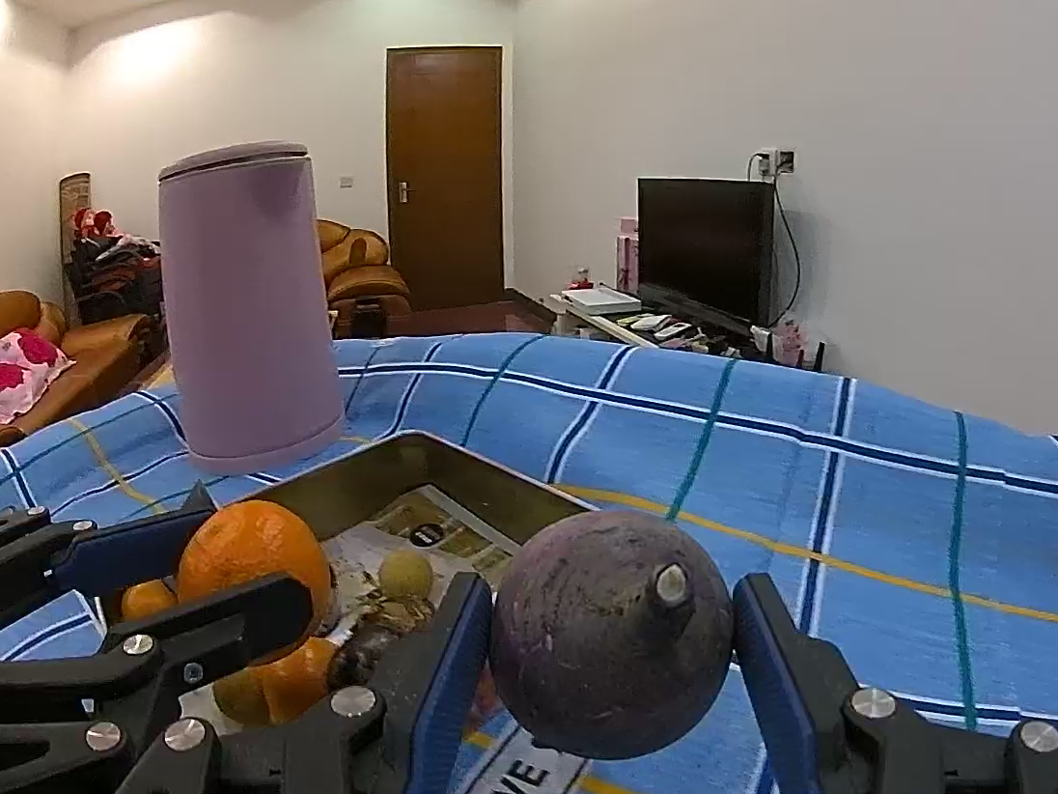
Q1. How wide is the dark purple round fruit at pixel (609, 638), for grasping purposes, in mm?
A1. 45 mm

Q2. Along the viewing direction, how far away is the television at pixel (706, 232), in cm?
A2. 189.5 cm

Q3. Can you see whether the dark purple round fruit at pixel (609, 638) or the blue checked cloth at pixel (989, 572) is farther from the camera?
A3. the blue checked cloth

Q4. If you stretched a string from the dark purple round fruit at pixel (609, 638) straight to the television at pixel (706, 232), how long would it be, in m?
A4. 1.961 m

